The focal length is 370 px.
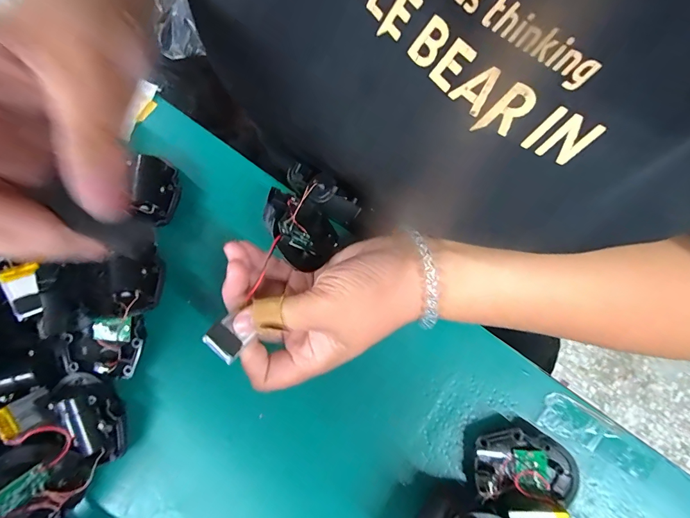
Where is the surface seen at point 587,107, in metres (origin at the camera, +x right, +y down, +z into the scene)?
(0.084, -0.053, 0.128)

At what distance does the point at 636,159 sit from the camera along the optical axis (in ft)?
0.443

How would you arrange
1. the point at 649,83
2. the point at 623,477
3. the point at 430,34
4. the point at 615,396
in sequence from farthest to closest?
the point at 615,396, the point at 623,477, the point at 430,34, the point at 649,83

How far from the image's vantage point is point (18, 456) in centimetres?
20.4

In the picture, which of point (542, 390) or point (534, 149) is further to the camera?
point (542, 390)

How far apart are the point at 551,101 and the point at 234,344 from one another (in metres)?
0.185

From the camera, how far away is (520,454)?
0.228 metres

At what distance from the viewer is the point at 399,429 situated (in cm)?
24.6

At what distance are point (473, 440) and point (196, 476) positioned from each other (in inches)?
7.27

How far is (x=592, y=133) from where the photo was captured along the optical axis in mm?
131

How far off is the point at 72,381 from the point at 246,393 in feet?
0.370

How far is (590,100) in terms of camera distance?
0.126m

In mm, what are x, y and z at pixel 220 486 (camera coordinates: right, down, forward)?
(-83, 152, 244)

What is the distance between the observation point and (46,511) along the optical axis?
21.9cm

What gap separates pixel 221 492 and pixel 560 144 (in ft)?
0.906

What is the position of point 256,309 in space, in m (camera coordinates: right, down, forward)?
(-0.049, 0.028, 0.203)

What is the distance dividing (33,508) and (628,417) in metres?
1.147

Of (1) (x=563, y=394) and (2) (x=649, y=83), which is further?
(1) (x=563, y=394)

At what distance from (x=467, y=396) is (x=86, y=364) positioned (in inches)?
10.24

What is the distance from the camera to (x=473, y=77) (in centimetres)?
13.4

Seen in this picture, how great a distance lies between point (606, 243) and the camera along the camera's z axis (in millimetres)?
169

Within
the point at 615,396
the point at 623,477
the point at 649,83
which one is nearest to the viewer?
the point at 649,83

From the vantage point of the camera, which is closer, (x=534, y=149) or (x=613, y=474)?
(x=534, y=149)
